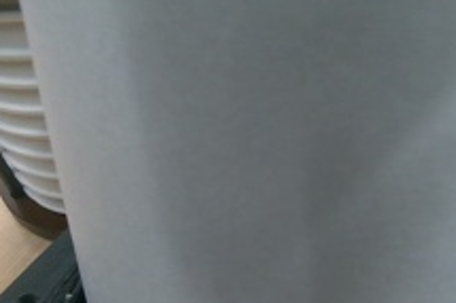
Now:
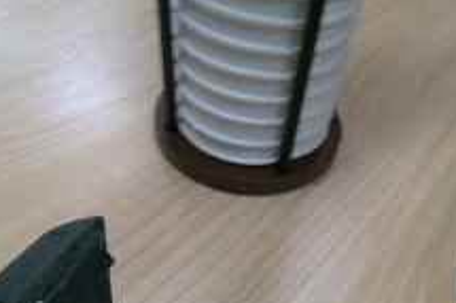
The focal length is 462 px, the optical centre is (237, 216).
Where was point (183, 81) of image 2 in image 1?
[4, 150]
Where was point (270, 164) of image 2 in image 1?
hidden
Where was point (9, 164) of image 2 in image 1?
out of view
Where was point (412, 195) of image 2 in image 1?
hidden
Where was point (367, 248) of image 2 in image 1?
hidden
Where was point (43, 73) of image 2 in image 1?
out of view
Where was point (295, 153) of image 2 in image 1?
hidden
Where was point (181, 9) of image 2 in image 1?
out of view
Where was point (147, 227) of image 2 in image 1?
out of view
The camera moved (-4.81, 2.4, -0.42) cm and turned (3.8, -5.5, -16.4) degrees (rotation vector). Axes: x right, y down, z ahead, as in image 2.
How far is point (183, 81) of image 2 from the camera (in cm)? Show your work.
Same point in image 1: (4, 150)
Lens distortion: small
Corrected for the turn = (4, 150) rotated by (-3.8, 5.5, 16.4) degrees = (81, 129)
Disparity in x = 81 − 183 = -102 px
Pixels from centre = 81 − 237 = -156 px
Depth = (focal length × move right − pixels from centre × move ahead) / disparity = (462 × (-4.81) − (-156) × (-0.42)) / (-102) = (-2222.22 − 65.52) / (-102) = -2287.74 / (-102) = 22.4 cm
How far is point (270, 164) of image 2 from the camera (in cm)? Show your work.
Same point in image 1: hidden, so can't triangulate
Estimated depth ≈ 23.9 cm
